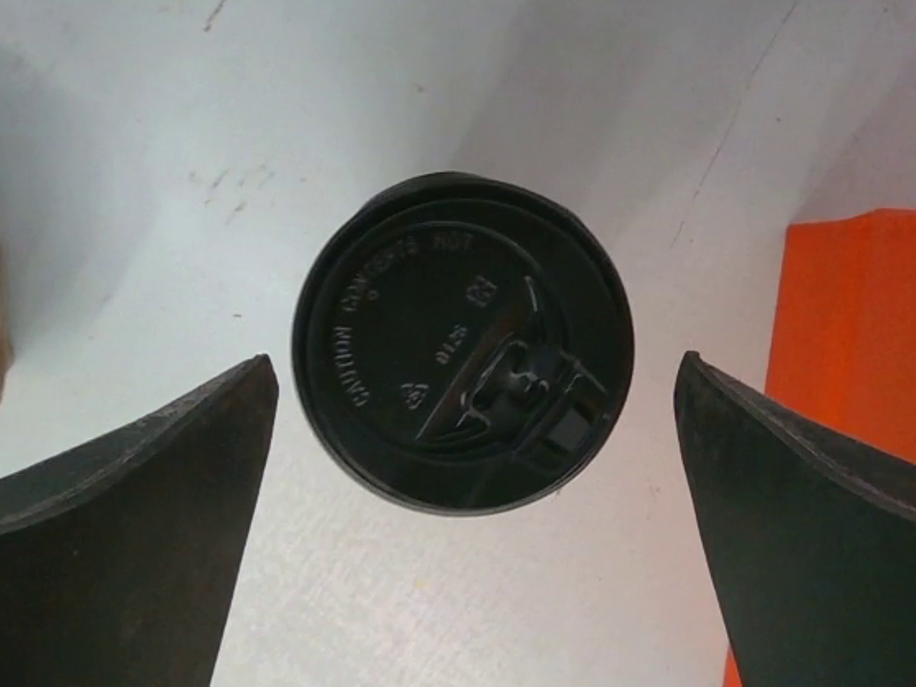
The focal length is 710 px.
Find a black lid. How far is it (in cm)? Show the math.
Location: (462, 350)
Edges: (312, 271), (614, 422)
Size in the image = sqrt((614 - 312)^2 + (422 - 271)^2) = 338 px
True size: about 8.6 cm
Depth = focal length * true size / size in the image = 710 * 8.6 / 338 = 18.1 cm
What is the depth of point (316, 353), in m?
0.177
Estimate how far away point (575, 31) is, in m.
0.287
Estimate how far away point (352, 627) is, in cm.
30.2
